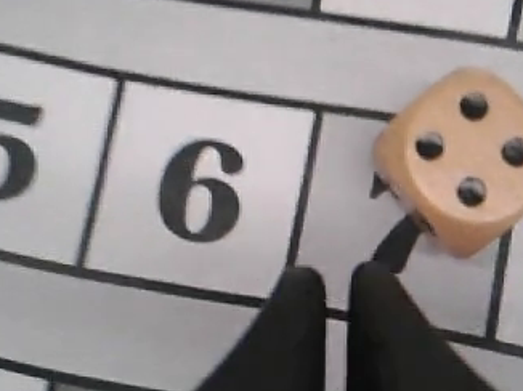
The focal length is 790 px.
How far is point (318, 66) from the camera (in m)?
0.182
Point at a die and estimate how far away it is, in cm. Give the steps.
Pixel: (467, 156)
Edges: (418, 98), (520, 217)
Apparent span = √((520 - 418)² + (217 - 98)²) = 157 px
True span ≈ 3.0 cm
Depth = focal length × true span / apparent span = 790 × 3.0 / 157 = 15.1 cm
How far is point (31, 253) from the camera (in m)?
0.181
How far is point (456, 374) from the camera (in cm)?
8.4
